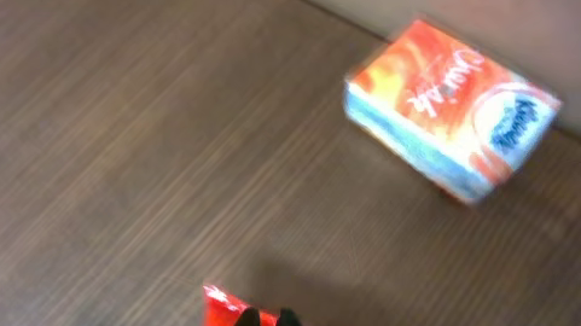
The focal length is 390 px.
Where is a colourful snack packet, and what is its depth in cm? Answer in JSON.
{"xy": [458, 115], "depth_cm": 16.0}
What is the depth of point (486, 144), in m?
0.15
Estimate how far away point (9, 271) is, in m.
0.20
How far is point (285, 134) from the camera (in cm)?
20.0
